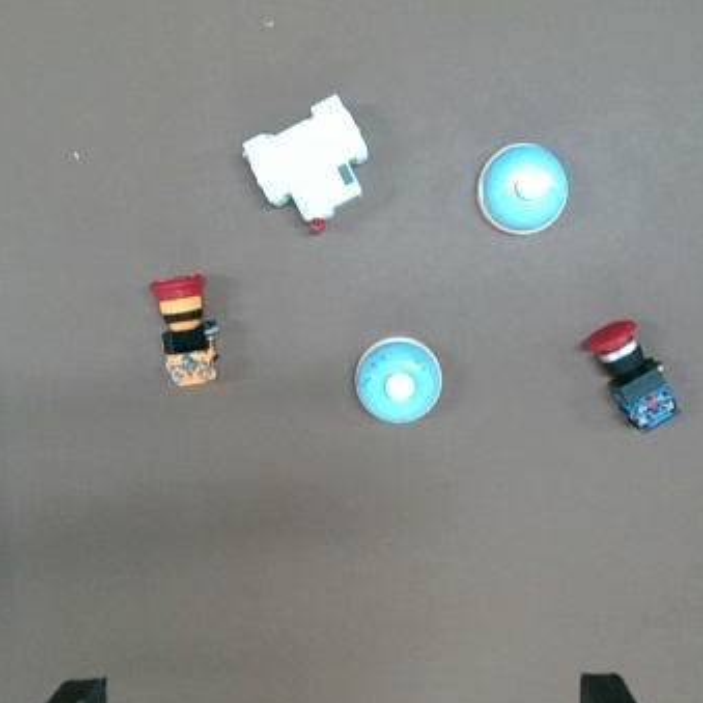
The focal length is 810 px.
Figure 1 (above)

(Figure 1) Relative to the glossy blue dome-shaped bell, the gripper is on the left.
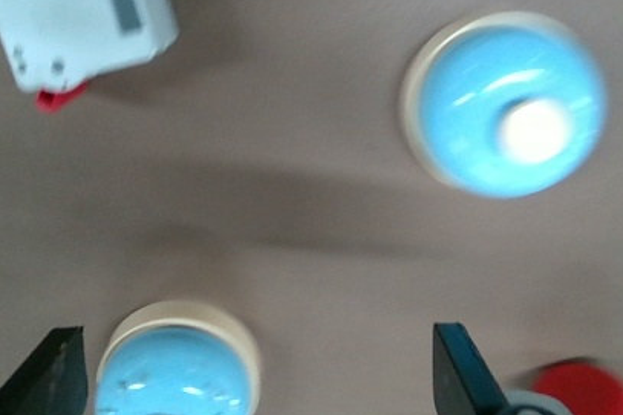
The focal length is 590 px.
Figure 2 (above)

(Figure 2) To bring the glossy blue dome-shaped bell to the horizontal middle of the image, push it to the right.
